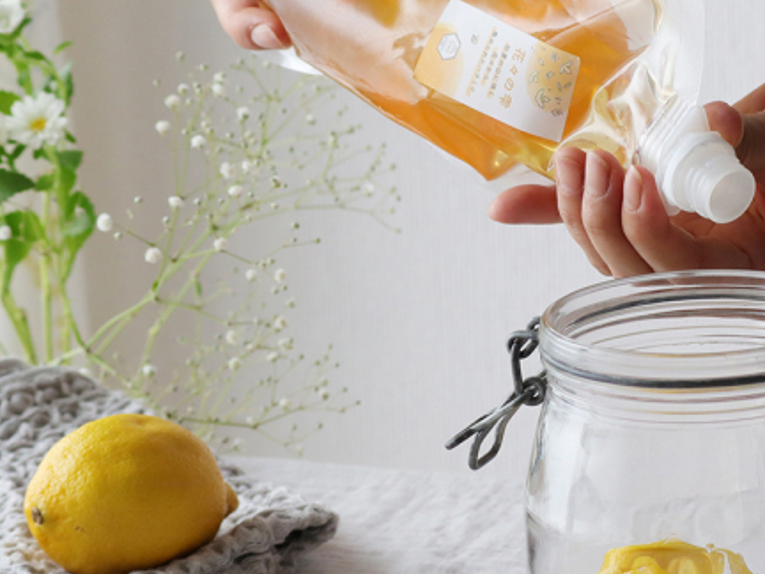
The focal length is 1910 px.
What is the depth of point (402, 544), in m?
0.739
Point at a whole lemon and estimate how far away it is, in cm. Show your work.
Pixel: (126, 496)
Edge pixels: (23, 512), (224, 479)
Span in the image = √((224 - 23)² + (512 - 479)²) = 204 px
True span ≈ 7.3 cm
Depth = focal length · true span / span in the image = 1910 · 7.3 / 204 = 68.3 cm
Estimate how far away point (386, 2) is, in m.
0.711
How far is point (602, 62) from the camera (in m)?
0.691
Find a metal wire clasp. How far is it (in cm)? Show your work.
Pixel: (510, 404)
Edge pixels: (470, 466), (539, 319)
Span in the image = √((539 - 470)² + (466 - 319)²) = 162 px
True span ≈ 5.2 cm
Depth = focal length · true span / span in the image = 1910 · 5.2 / 162 = 61.3 cm
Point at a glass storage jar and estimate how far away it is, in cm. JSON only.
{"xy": [753, 512], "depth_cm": 58.9}
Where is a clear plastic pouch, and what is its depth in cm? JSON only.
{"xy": [479, 9], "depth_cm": 68.7}
